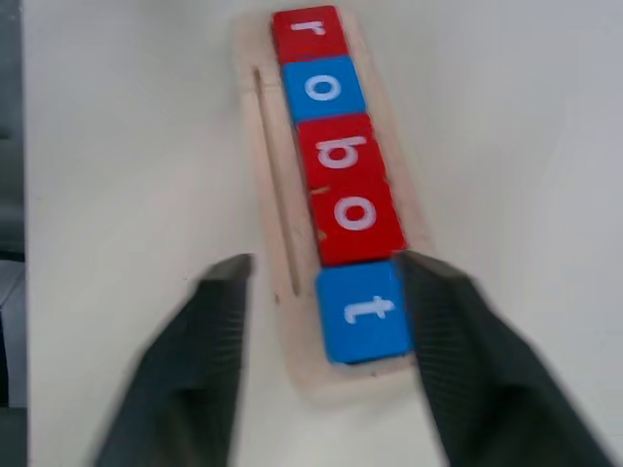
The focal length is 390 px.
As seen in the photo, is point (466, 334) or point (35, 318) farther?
point (35, 318)

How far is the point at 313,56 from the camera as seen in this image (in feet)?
0.512

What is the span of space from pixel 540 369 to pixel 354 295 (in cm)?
5.9

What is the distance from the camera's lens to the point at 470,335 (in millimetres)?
66

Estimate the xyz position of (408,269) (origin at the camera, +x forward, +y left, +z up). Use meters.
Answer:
(0.092, -0.024, -0.009)

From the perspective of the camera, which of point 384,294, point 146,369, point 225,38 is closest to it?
point 146,369

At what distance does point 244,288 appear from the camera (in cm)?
9.1

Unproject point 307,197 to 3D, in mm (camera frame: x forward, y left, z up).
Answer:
(139, 0, 13)

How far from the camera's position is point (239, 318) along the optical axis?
0.269ft

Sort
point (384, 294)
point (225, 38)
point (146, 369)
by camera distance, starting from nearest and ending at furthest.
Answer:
1. point (146, 369)
2. point (384, 294)
3. point (225, 38)

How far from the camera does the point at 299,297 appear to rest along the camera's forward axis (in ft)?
0.418

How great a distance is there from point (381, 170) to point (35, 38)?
0.180m

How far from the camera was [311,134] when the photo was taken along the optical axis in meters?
0.142

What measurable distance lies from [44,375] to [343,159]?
0.423 feet

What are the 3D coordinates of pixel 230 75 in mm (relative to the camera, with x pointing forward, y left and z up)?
(172, 34, 71)

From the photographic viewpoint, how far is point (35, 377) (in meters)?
0.132

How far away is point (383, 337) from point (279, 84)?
109 mm

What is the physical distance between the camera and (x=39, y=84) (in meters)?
0.176

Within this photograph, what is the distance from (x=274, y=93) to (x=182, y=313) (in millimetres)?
113

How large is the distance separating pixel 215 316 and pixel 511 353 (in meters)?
0.053

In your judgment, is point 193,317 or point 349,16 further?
point 349,16

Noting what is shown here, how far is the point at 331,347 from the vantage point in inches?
4.41

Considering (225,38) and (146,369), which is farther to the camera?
(225,38)
